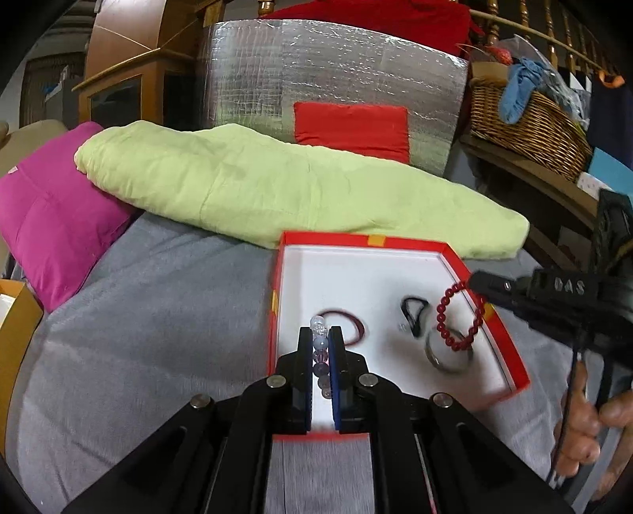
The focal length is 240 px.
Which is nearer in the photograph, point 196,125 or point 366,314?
point 366,314

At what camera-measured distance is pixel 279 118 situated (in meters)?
0.76

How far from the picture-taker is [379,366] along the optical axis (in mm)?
211

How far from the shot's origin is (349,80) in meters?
0.66

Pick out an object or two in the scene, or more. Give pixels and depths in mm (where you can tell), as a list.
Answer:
- green folded blanket (277, 186): 332 mm
- silver bangle (449, 362)
- wicker basket (526, 123)
- thin dark red ring (358, 322)
- magenta pillow (52, 222)
- pale bead bracelet (319, 345)

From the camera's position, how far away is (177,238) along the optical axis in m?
0.34

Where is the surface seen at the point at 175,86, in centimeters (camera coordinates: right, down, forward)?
(-49.4, -64.9, 55.5)

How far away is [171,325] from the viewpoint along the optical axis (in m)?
0.22

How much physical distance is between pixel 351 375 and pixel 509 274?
48.6cm

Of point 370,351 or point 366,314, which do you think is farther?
point 366,314

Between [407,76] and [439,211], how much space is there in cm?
66.2

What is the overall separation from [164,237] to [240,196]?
0.15 m

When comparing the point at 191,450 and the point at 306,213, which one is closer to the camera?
the point at 191,450

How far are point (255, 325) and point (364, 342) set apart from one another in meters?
0.11

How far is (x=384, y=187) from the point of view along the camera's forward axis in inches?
15.36

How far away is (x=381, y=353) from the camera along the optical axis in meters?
0.22

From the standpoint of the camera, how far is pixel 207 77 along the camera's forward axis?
23.88 inches

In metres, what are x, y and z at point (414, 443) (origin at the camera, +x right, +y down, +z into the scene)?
(0.027, 0.046, 0.049)
